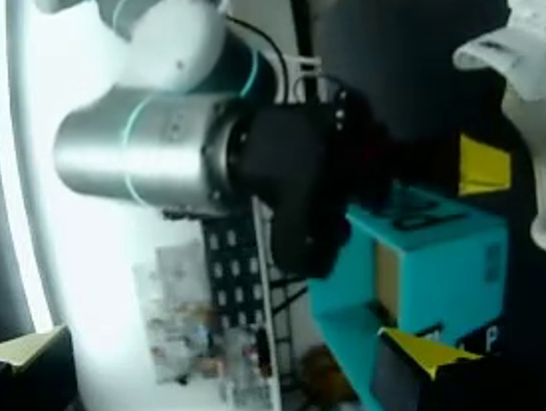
How far does the camera sit from the point at (227, 104)?
[a] 557mm
[b] 296mm
b
The point at (465, 280) vs the point at (52, 64): is the first one nearer the camera?
[a] No
[b] Yes
b
I need the actual distance from the point at (227, 104) to the point at (52, 64), not the on-screen one.
[a] 6959mm
[b] 3232mm
[c] 14984mm
b
How much distance separates the camera from the point at (439, 110)?
[a] 312mm
[b] 175mm
[c] 557mm
c
Say the depth of the point at (165, 235).
[a] 3250mm
[b] 1416mm
[c] 2145mm
[d] 935mm
a
What's the 3D distance the point at (439, 110) to the point at (58, 78)?
[a] 3129mm
[b] 1596mm
a
I'm trying to tell which is farther from the camera, the point at (58, 78) or the point at (350, 265).
[a] the point at (58, 78)
[b] the point at (350, 265)
a
Between the point at (165, 235) and the point at (465, 280), what's the distance?
[a] 7954mm
[b] 3008mm
[c] 4891mm
[d] 12933mm
b
